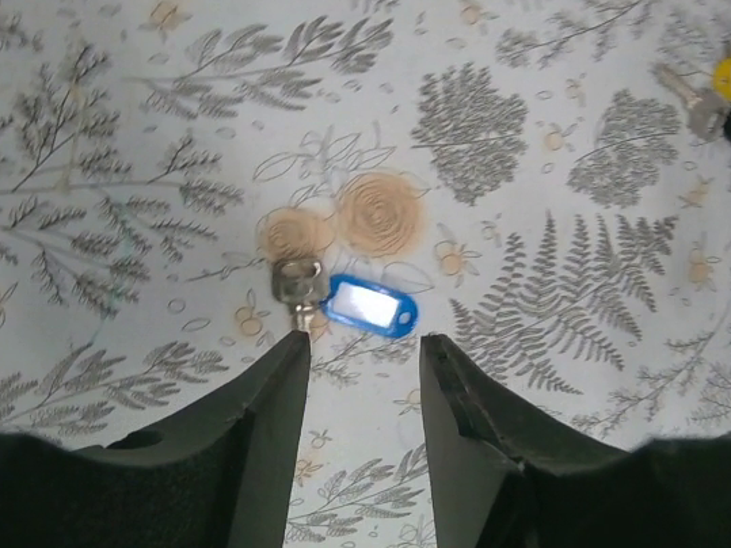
the blue key seen at (369,307) camera range: 24.2 cm.
direct distance the spot at pixel (440,410)–the blue key seen at (369,307): 13.5 cm.
lens-to-spot at pixel (511,278) distance: 26.3 cm.
depth at the spot at pixel (335,152): 23.1 cm.
sensor-to-spot at pixel (49,212) distance: 20.4 cm.
the spot at pixel (440,410)/the spot at pixel (117,71) farther from lens: The spot at pixel (117,71).
straight-line distance the spot at pixel (49,212) to the spot at pixel (335,152): 11.6 cm.
the spot at pixel (149,220) range from camera: 21.4 cm.
